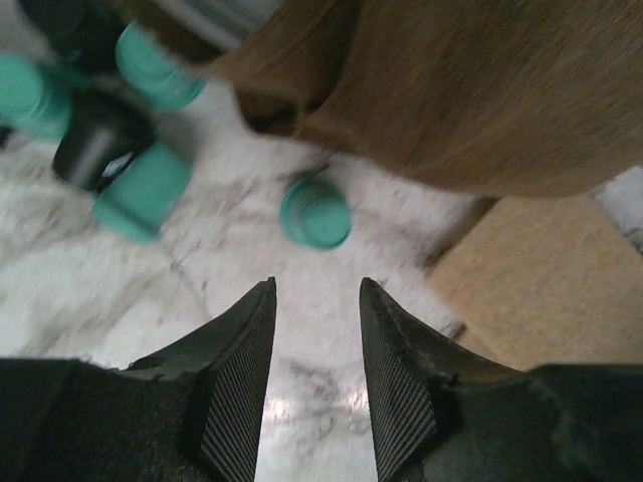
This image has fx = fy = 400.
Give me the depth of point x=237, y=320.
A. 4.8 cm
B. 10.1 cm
B.
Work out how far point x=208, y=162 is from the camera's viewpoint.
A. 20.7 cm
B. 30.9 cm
A.
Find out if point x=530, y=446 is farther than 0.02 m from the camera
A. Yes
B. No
A.
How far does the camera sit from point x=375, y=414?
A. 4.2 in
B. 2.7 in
A.
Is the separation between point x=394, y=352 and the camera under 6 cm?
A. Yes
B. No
B.
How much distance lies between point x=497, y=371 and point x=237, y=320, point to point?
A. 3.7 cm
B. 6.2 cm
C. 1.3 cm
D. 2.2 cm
B.
